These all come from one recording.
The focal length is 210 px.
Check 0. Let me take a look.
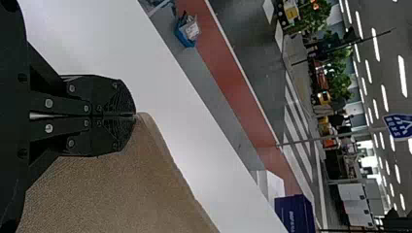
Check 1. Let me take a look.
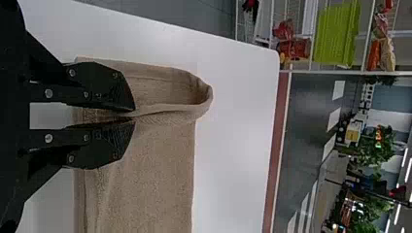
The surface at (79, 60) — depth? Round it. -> 0.2 metres.
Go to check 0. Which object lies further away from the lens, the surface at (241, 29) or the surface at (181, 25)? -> The surface at (241, 29).
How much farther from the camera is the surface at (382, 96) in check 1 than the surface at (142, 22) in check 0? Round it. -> 10.5 metres.
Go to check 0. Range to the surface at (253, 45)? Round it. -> 4.0 metres.
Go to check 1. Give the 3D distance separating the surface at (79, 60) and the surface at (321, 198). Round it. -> 7.8 metres.
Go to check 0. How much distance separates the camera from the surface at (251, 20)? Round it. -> 4.4 metres.
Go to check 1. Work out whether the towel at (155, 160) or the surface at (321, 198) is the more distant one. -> The surface at (321, 198).
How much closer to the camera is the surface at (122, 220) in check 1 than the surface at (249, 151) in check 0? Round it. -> 2.4 metres.
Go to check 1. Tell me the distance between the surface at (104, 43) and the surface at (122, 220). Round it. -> 0.2 metres.
